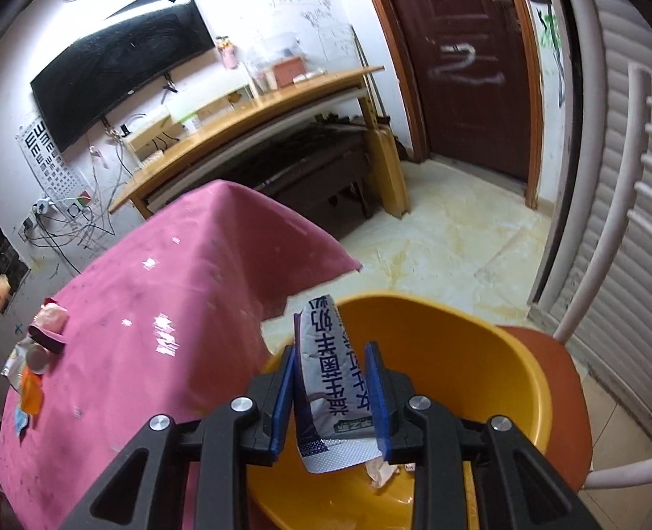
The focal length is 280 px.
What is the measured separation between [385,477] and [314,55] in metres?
1.942

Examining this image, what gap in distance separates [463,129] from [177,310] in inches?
68.54

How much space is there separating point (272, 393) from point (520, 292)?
3.585ft

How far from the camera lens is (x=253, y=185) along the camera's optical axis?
3.353 ft

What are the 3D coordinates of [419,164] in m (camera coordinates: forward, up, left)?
(1.669, 0.675, -0.619)

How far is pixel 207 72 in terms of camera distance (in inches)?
44.42

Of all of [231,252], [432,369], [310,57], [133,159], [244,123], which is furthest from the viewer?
[310,57]

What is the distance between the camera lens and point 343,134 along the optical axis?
3.743 ft

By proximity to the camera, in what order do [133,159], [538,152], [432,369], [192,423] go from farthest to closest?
[133,159] → [538,152] → [432,369] → [192,423]

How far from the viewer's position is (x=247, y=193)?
28.6cm

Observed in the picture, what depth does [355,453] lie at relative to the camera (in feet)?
0.290

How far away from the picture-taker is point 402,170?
65.33 inches

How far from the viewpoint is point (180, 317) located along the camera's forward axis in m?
0.144

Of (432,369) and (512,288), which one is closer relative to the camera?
(432,369)

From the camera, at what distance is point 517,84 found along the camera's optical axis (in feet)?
2.796

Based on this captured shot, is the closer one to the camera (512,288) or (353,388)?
(353,388)

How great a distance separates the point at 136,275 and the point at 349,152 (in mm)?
1132

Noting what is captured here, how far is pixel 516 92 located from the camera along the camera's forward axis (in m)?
0.886

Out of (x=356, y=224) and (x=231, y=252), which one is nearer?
(x=231, y=252)

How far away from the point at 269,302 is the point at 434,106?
1.672 meters

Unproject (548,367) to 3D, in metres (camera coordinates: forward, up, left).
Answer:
(0.303, -0.154, -0.352)

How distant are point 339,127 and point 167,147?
0.929 metres

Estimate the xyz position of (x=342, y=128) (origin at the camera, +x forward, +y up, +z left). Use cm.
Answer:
(120.1, 65.6, -7.9)
